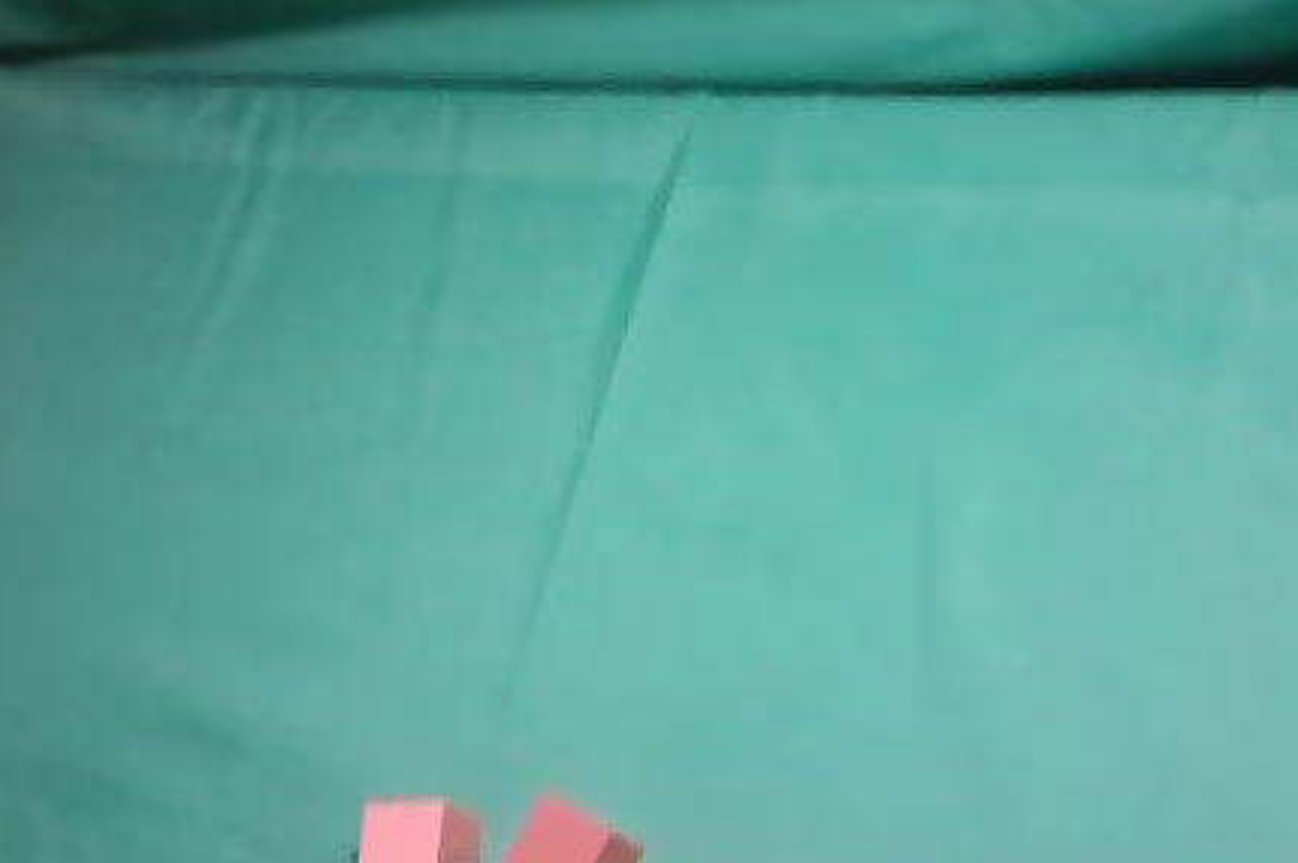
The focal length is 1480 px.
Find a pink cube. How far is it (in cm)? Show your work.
Pixel: (415, 840)
Edge pixels: (360, 846), (481, 846)
Size in the image = 481 − 360 = 121 px
Actual size ≈ 4.2 cm
Distance from the camera = focal length × actual size / size in the image = 1480 × 4.2 / 121 = 51.4 cm
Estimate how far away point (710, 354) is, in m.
0.593
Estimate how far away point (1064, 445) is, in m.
0.523
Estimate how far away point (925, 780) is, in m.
0.488
